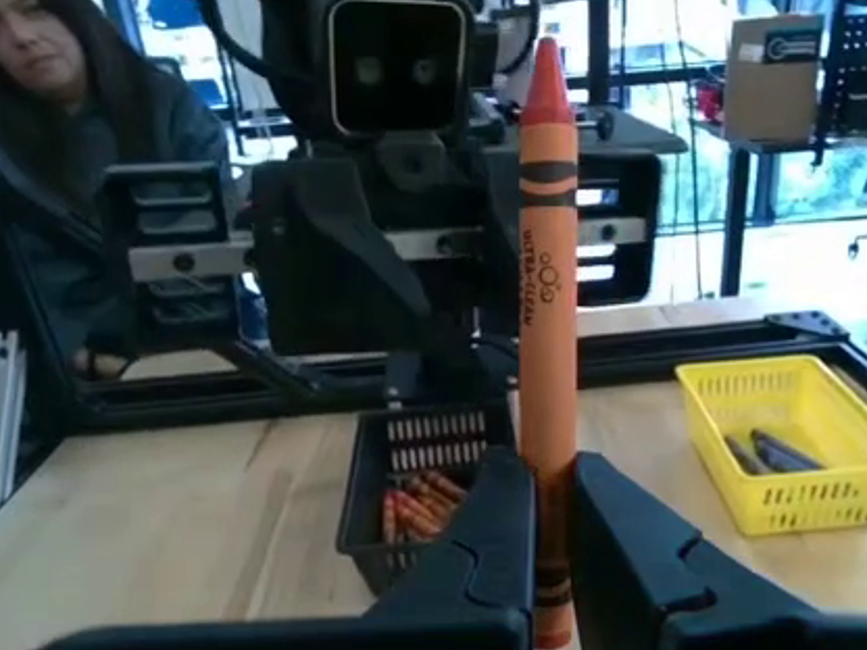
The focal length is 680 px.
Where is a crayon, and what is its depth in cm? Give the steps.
Position in the image: (549, 132)
Edge pixels: (549, 38), (549, 648)
Apparent size = 648 - 38 = 610 px
Real size: about 8.6 cm
Distance = focal length * real size / apparent size = 680 * 8.6 / 610 = 9.6 cm
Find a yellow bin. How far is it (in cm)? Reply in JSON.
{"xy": [780, 394], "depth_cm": 54.2}
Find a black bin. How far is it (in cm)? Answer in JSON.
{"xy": [413, 440], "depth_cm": 51.9}
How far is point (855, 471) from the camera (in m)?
0.41
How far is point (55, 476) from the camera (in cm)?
56.2
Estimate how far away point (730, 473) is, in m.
0.44
